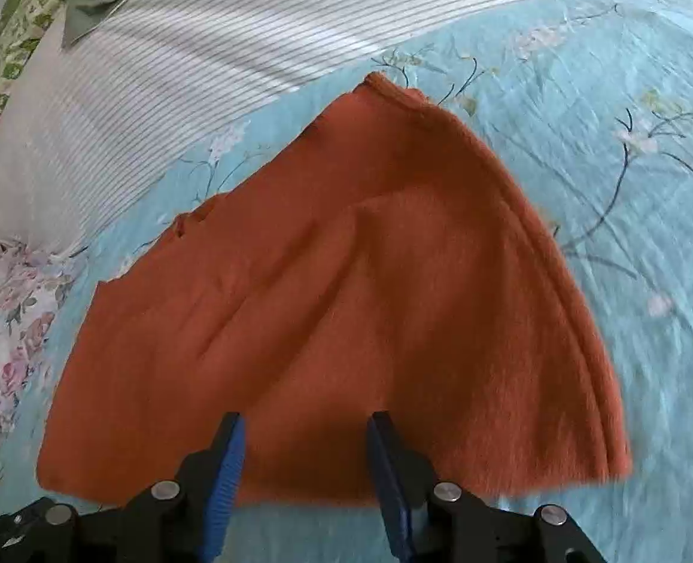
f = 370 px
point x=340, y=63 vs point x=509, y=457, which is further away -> point x=340, y=63
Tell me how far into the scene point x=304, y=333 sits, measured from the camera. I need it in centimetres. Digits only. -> 18.0
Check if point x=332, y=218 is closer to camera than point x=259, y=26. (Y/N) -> Y
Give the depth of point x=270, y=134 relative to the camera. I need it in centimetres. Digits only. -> 42.0
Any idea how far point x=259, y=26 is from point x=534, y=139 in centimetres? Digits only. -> 37.5
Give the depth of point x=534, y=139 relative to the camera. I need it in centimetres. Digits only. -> 19.4
